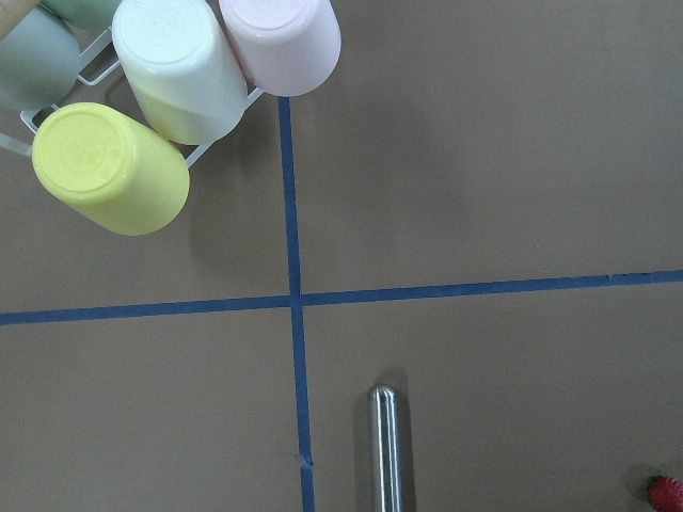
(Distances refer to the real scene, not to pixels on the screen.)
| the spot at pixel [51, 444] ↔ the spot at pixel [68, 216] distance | 19 centimeters |
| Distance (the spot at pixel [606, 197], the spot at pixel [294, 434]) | 33 centimeters |
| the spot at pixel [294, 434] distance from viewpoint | 41 centimeters |
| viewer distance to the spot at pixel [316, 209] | 42 centimeters |
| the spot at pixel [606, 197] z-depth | 42 centimeters |
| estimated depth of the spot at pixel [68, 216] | 42 centimeters |
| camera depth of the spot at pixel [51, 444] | 42 centimeters |
